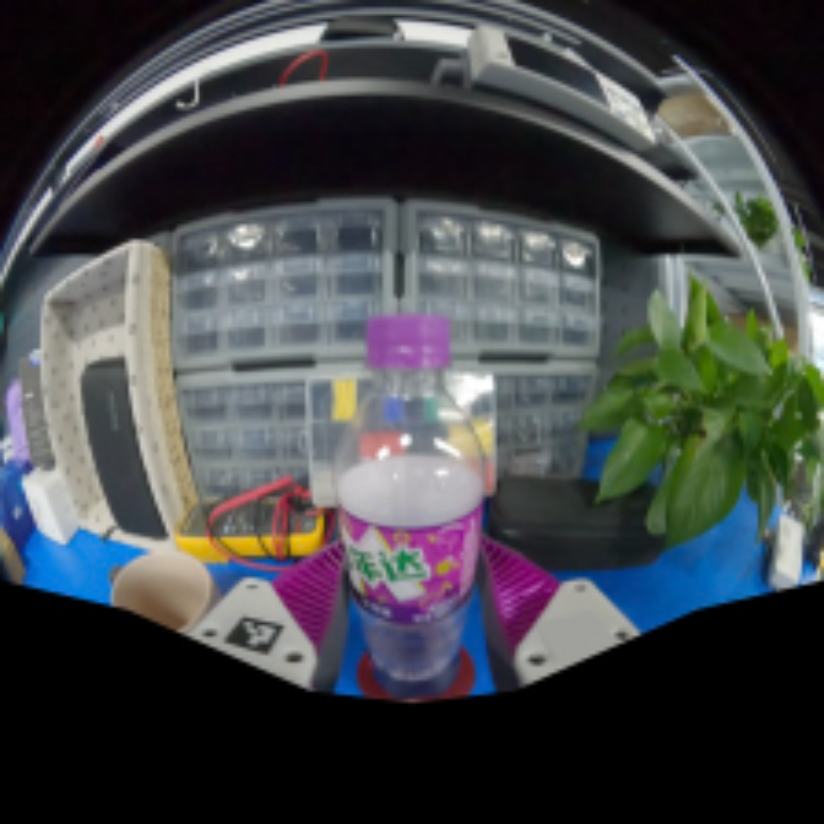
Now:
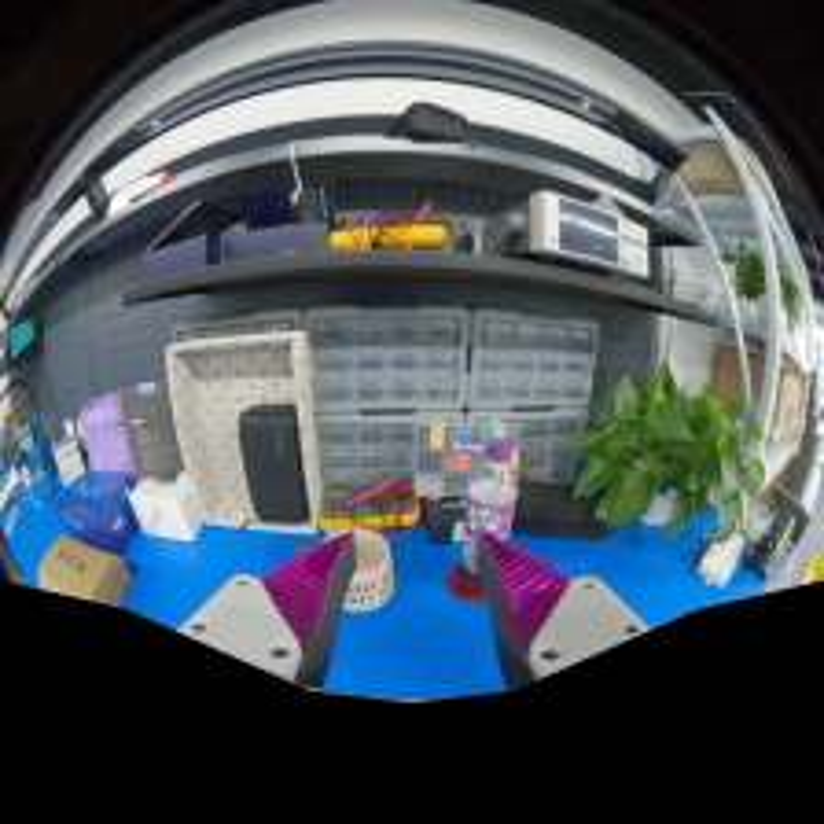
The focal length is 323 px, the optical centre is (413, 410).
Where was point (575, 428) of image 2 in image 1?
[582, 392]
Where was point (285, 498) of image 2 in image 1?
[135, 497]
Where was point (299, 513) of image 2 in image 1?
[153, 522]
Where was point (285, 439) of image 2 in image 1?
[117, 402]
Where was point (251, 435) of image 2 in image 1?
[91, 400]
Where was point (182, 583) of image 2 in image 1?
out of view
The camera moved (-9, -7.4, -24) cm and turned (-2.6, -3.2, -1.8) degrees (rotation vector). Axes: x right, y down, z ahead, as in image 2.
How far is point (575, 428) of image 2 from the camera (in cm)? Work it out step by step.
Same point in image 1: (582, 392)
Lens distortion: too large to triangulate
Depth by eye ≈ 63.6 cm
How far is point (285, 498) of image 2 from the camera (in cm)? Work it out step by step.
Same point in image 1: (135, 497)
Lens distortion: too large to triangulate
Depth by eye ≈ 51.1 cm
